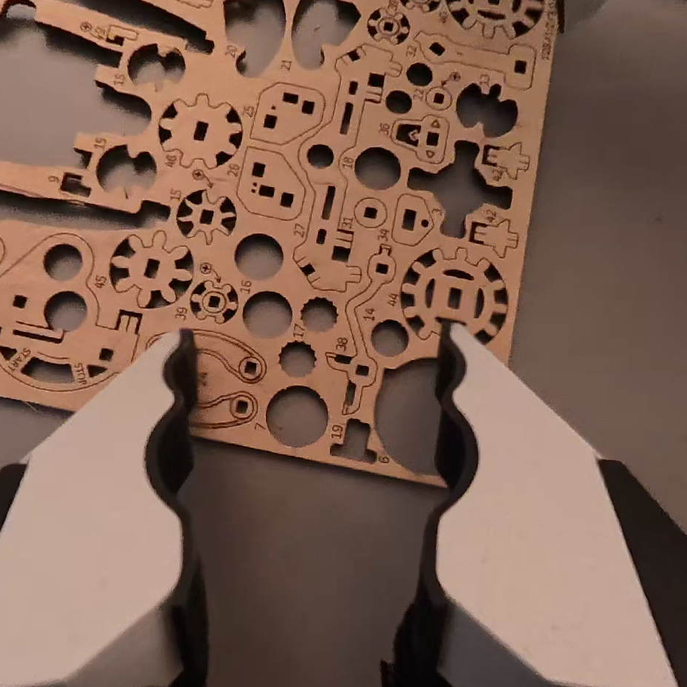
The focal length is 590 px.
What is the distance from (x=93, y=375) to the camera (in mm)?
154

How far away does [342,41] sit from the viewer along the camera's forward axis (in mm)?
186

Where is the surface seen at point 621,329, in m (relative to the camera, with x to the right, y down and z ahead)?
(0.078, -0.003, 0.173)

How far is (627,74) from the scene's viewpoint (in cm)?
19.4

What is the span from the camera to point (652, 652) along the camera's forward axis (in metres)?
0.064

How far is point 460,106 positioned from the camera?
0.609ft

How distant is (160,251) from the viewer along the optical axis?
16.2cm

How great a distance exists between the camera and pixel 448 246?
0.170 metres

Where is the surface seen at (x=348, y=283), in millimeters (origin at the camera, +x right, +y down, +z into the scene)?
(1, -16, 165)

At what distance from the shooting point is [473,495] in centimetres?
8.4

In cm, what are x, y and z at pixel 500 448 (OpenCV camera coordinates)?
(2.5, 1.7, 9.4)

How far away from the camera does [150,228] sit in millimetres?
166
